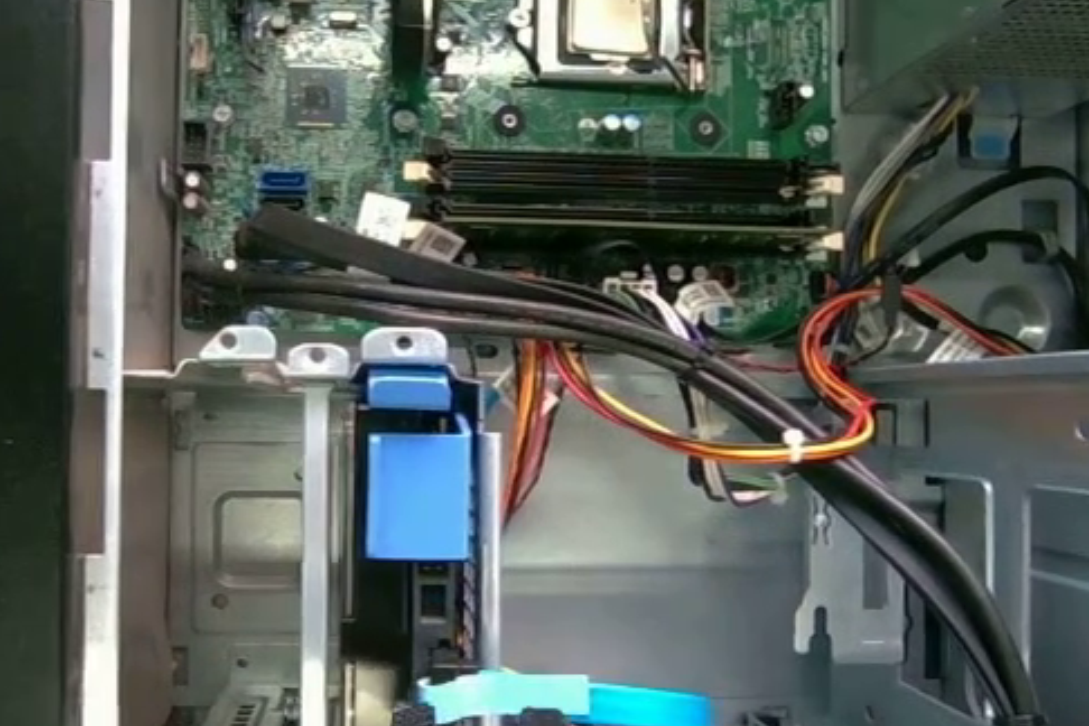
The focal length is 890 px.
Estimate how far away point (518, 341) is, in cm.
27.0
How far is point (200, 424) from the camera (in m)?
0.33
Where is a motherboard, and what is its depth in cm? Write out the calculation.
Pixel: (550, 59)
Edges: (182, 86), (832, 86)
Size in pixels = 832 − 182 = 650 px
Real size ≈ 24.5 cm
Distance from the camera = focal length × real size ÷ size in pixels = 890 × 24.5 ÷ 650 = 33.5 cm
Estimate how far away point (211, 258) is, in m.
0.32
